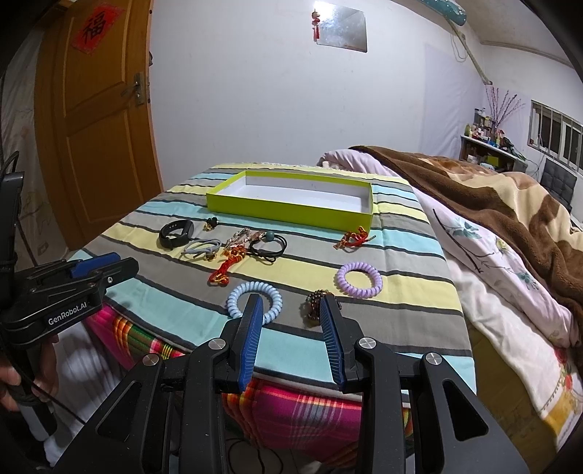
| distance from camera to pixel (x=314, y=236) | 315 mm |
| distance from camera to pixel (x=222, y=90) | 1128 mm |
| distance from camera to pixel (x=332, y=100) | 1303 mm |
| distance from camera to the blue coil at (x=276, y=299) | 209 mm |
